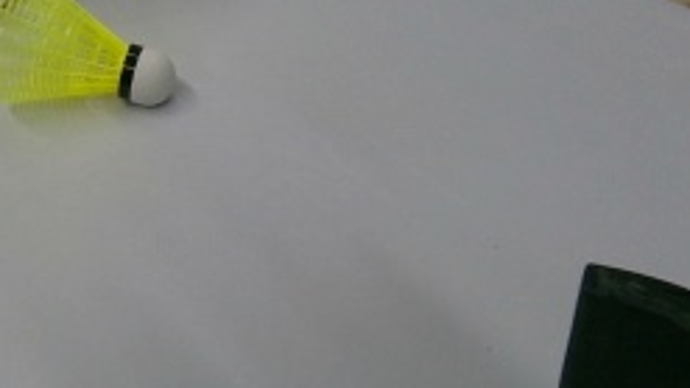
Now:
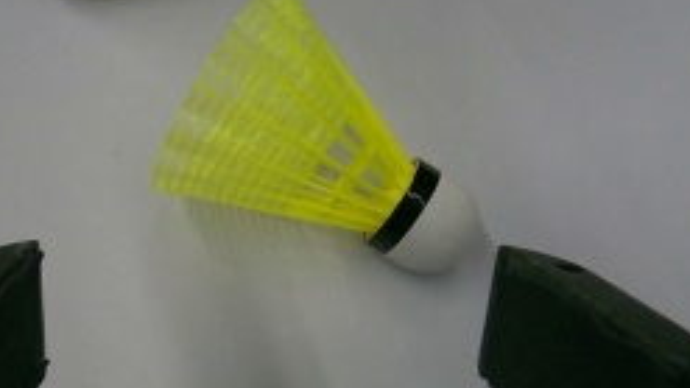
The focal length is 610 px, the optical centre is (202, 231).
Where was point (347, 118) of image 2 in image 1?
[84, 24]
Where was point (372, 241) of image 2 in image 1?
[120, 94]
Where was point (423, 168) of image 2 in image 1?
[132, 47]
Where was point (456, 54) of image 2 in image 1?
[155, 17]
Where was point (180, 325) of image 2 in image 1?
[24, 168]
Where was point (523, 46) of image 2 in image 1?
[190, 7]
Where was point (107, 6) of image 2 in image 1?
out of view
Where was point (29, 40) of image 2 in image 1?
out of view
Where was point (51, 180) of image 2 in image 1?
out of view
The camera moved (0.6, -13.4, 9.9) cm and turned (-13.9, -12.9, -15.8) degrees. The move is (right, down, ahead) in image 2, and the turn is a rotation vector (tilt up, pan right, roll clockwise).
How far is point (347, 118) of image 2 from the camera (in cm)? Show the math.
Same point in image 1: (84, 24)
Lens distortion: small
Corrected for the turn = (84, 24) rotated by (13.9, 12.9, 15.8) degrees = (306, -165)
Shift in y = -165 - 118 = -283 px
Pixels from centre = -165 - 231 = -396 px
Depth = (focal length * move down - pixels from centre * move ahead) / shift = (610 * (-13.4) - (-396) * 9.9) / (-283) = (-8174 - (-3920.4)) / (-283) = -4253.6 / (-283) = 15.0 cm
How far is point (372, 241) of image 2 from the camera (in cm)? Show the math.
Same point in image 1: (120, 94)
Lens distortion: small
Corrected for the turn = (120, 94) rotated by (13.9, 12.9, 15.8) degrees = (322, -73)
Shift in y = -73 - 241 = -314 px
Pixels from centre = -73 - 231 = -304 px
Depth = (focal length * move down - pixels from centre * move ahead) / shift = (610 * (-13.4) - (-304) * 9.9) / (-314) = (-8174 - (-3009.6)) / (-314) = -5164.4 / (-314) = 16.4 cm
